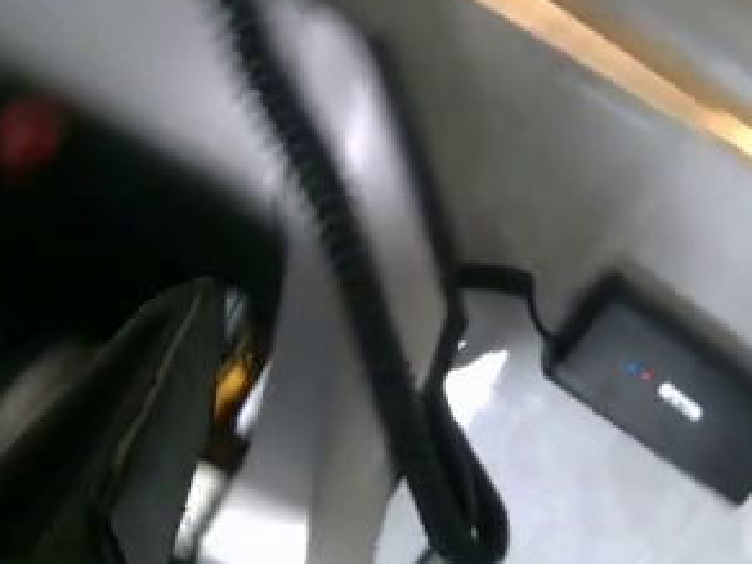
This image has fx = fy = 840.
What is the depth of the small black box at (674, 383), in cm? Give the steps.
True size ≈ 10.7 cm
Edges: (637, 438), (707, 336)
Size in the image = √((707 - 637)² + (438 - 336)²) = 124 px
Depth = focal length × true size / size in the image = 840 × 10.7 / 124 = 72.5 cm
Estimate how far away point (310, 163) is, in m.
0.40
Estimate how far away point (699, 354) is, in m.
0.69
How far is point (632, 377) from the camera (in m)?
0.70
